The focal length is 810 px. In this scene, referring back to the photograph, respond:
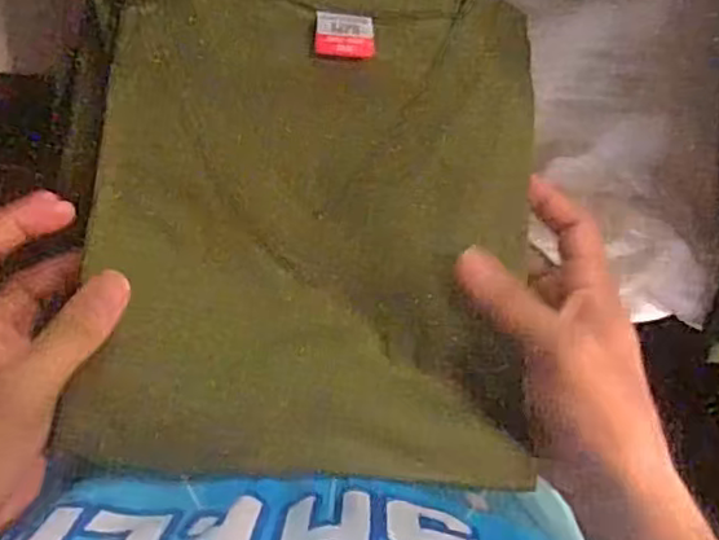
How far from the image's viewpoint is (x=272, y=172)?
0.420 meters

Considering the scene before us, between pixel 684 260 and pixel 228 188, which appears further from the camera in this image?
pixel 684 260

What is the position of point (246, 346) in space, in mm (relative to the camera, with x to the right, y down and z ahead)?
(-57, 38, 404)

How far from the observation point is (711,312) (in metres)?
0.586

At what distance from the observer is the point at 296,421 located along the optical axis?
0.399 m

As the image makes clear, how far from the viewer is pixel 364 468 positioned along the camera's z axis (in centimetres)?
39.2

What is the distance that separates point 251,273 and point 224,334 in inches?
1.34

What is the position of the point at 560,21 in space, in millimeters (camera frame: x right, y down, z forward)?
(138, -172, 559)

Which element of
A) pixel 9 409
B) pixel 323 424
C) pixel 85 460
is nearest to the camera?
pixel 9 409

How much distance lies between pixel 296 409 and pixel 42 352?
128mm

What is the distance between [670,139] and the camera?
0.571 metres

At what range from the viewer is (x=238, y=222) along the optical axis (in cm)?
41.2

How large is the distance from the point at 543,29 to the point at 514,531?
34.5cm

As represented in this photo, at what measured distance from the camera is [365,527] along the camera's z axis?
325 millimetres

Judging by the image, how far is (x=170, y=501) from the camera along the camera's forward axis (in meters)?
0.356

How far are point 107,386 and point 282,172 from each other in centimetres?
13.9

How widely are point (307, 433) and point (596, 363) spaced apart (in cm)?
14.0

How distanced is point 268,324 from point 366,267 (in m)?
0.059

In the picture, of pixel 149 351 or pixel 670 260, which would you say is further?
pixel 670 260

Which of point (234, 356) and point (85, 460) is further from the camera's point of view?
point (234, 356)

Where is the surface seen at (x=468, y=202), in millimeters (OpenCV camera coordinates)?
(56, -35, 421)

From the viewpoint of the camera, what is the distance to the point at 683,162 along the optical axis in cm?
57.3

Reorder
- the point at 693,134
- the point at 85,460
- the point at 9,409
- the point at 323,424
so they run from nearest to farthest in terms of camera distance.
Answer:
the point at 9,409 < the point at 85,460 < the point at 323,424 < the point at 693,134
